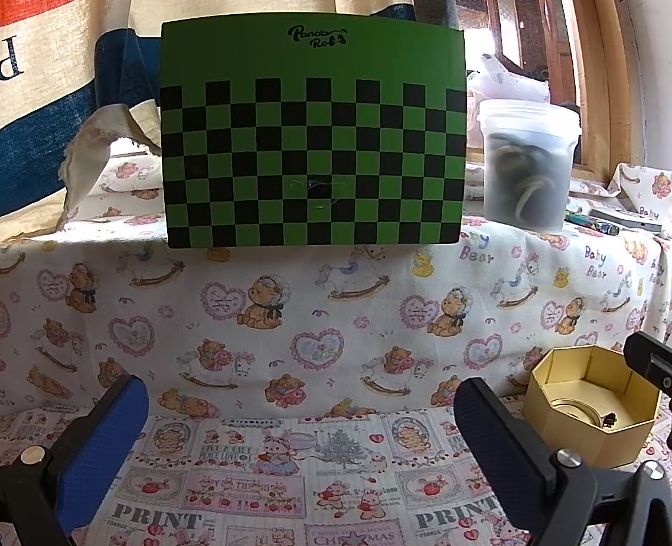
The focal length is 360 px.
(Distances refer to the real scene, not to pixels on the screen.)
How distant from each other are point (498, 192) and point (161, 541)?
339mm

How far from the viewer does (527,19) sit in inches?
28.33

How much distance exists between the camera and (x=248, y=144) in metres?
0.177

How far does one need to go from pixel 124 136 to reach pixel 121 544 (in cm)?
22.8

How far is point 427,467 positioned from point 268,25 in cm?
28.3

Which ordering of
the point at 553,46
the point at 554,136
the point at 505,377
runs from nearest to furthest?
the point at 554,136
the point at 505,377
the point at 553,46

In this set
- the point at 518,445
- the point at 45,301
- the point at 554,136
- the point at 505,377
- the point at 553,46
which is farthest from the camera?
the point at 553,46

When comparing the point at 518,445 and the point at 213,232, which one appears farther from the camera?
the point at 213,232

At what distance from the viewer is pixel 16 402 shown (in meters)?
0.217

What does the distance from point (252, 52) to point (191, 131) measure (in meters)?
0.054

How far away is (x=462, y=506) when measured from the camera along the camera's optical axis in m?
0.179

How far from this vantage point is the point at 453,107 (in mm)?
186

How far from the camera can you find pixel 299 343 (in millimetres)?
244

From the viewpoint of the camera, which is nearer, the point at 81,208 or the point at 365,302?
the point at 365,302

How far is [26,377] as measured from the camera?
217 mm

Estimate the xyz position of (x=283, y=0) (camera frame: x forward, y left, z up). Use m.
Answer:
(0.242, 0.038, 0.231)

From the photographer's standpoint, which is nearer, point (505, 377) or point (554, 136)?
point (554, 136)

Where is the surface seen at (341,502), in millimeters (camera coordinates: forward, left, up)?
(185, -7, -136)

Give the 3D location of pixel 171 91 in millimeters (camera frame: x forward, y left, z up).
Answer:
(161, 85, 97)

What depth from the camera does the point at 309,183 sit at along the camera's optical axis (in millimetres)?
189

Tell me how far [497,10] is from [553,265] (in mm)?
991

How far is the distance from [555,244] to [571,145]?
3.37 inches

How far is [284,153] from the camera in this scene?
18.2 centimetres
